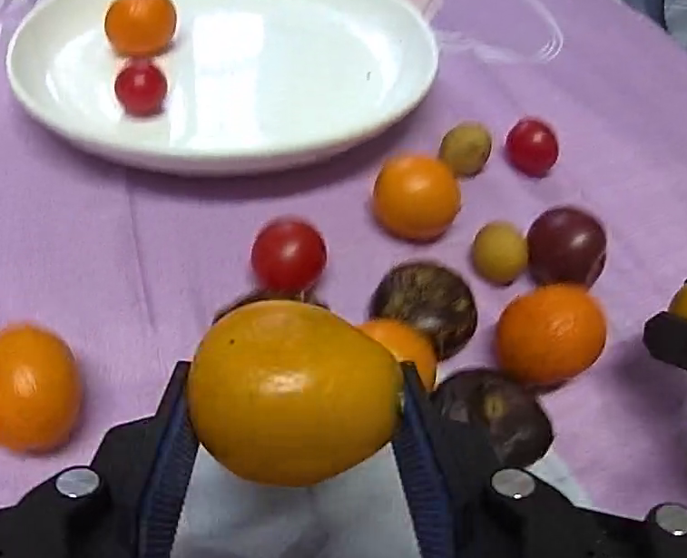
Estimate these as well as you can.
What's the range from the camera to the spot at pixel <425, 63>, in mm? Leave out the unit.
302
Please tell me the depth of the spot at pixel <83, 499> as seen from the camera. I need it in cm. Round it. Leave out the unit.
7
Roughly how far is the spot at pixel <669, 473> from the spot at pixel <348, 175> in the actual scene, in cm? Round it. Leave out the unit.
21
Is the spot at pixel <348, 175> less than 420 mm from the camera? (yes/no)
Yes.
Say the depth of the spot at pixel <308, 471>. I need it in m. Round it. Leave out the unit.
0.10
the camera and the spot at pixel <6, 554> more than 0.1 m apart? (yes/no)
No.
